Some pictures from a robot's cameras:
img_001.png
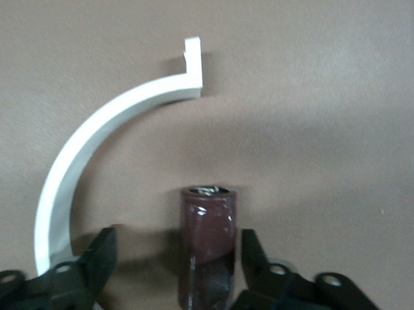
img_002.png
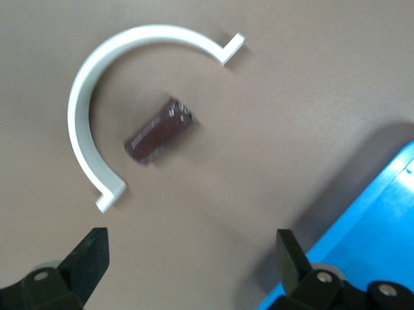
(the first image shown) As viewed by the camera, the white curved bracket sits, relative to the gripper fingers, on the left.
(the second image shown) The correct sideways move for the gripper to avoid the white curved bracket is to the right.
